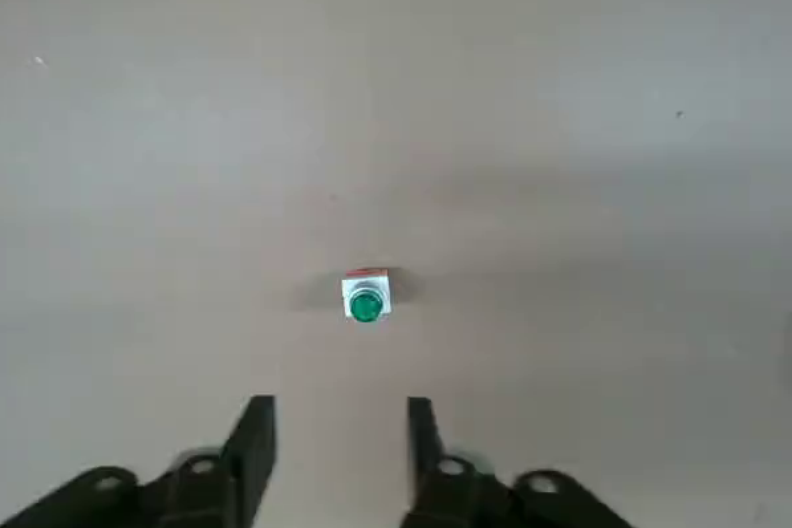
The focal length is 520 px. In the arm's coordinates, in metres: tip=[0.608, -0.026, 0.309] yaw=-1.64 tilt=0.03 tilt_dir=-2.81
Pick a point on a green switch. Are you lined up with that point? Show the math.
Green switch: at (368, 297)
Going straight down, the gripper lands at: (362, 261)
Error right in the picture ≈ 0.005 m
Error up in the picture ≈ -0.017 m
Picture right, in the arm's axes = (cos(yaw), sin(yaw)) = (cos(-1.64), sin(-1.64)) = (-0.069, -0.998)
Picture up, in the arm's axes = (-sin(yaw), cos(yaw)) = (0.998, -0.069)
Move = error right · picture right + error up · picture up = 0.005 · (-0.069, -0.998) + (-0.017) · (0.998, -0.069) = (-0.017, -0.004) m
Goal = tip + move = (0.608, -0.026) + (-0.017, -0.004) = (0.591, -0.030) m
Distance to move = √((-0.017)² + (-0.004)²) = 0.017 m
Lined up (within 0.02 m)? 0.017 < 0.02, so yes
